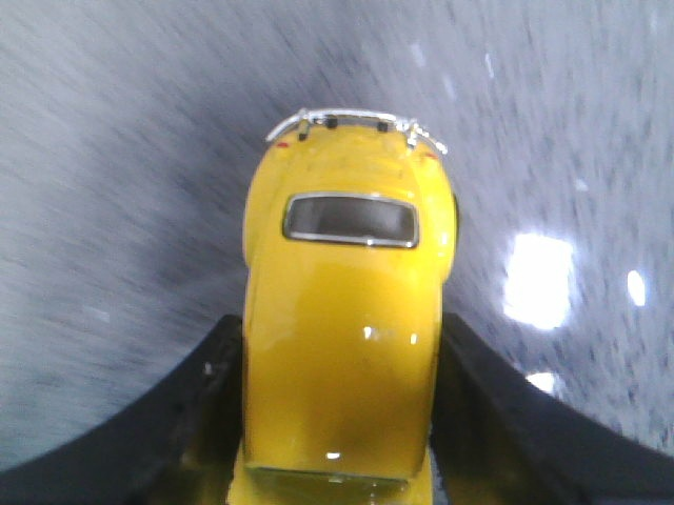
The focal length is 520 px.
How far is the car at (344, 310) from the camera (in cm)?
9.9
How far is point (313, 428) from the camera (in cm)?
9.2
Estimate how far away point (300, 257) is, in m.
0.096
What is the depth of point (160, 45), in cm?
16.8
